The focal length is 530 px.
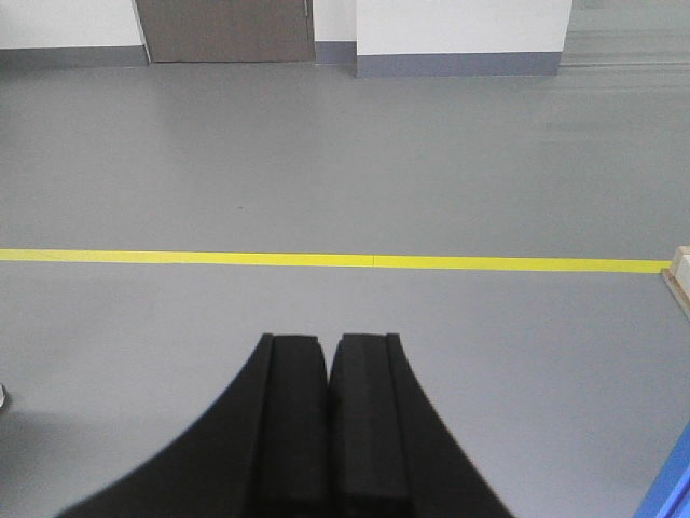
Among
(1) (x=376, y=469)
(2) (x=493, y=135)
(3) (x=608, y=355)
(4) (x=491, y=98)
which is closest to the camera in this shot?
(1) (x=376, y=469)

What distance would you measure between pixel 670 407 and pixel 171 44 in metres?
2.749

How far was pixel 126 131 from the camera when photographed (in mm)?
2300

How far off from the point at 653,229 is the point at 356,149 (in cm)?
102.1

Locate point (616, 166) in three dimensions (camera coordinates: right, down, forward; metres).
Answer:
(0.975, -0.237, 1.845)

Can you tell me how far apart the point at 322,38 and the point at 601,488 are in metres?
2.409

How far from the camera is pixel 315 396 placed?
0.365 feet

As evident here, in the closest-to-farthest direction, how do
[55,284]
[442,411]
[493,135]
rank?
[442,411]
[55,284]
[493,135]

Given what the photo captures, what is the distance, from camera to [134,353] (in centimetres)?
128.4

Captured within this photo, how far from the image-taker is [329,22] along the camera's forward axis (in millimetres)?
2743

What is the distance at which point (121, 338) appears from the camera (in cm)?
132.7

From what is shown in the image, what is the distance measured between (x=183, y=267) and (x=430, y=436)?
150.1 cm

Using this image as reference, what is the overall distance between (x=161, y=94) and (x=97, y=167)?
0.711 m

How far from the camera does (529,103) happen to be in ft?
7.498

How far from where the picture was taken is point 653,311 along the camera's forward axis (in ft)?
4.242

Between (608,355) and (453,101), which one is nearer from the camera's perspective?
(608,355)

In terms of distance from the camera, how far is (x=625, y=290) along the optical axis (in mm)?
1354

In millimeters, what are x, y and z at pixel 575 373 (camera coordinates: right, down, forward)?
(525, 297, 1161)

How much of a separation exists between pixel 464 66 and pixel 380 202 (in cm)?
117.2

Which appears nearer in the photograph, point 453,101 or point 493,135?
point 493,135

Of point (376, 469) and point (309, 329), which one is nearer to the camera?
point (376, 469)

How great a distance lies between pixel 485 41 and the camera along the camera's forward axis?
2492 mm

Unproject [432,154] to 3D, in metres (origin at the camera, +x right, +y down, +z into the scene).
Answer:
(0.375, -0.300, 1.979)
